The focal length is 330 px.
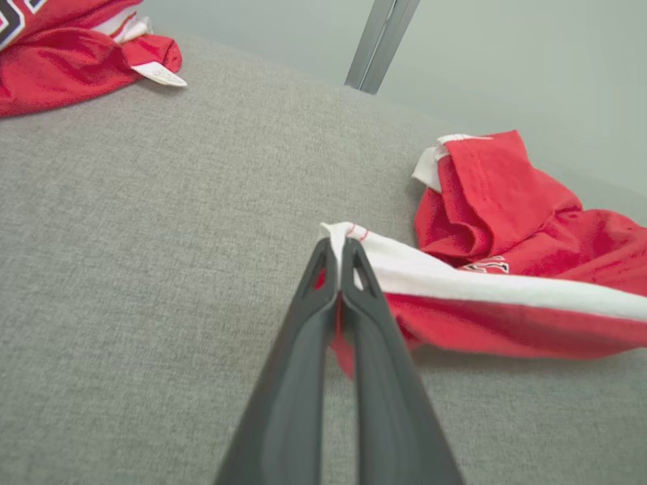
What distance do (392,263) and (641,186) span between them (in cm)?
110.4

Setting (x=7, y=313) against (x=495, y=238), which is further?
(x=495, y=238)

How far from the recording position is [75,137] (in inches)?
7.92

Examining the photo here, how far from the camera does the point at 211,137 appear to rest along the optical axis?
9.28 inches

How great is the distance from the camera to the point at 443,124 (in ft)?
1.288

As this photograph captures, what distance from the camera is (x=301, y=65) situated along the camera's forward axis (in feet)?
2.106

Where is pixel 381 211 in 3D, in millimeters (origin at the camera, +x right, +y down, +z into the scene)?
(43, -23, 241)

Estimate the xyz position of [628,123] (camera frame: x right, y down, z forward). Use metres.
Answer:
(0.692, -0.270, 0.702)

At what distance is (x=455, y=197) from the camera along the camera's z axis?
0.211m

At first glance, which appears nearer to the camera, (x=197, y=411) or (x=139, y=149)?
(x=197, y=411)

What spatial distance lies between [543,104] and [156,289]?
82.5 cm

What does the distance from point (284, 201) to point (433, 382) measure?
0.460 feet

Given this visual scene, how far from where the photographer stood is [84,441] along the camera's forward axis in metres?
0.124

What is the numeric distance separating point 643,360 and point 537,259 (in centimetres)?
15.0

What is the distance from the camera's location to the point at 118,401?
13.4 centimetres

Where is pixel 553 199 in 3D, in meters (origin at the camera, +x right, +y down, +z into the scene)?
(0.171, -0.032, 0.238)

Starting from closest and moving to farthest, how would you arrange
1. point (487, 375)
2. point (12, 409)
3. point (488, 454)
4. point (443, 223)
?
1. point (12, 409)
2. point (488, 454)
3. point (487, 375)
4. point (443, 223)

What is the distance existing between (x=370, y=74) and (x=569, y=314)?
639 millimetres

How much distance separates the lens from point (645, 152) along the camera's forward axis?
75.4 centimetres

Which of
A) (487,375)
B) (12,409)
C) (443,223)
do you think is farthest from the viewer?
(443,223)

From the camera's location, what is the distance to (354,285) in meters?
0.083

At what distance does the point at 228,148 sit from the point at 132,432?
176 millimetres
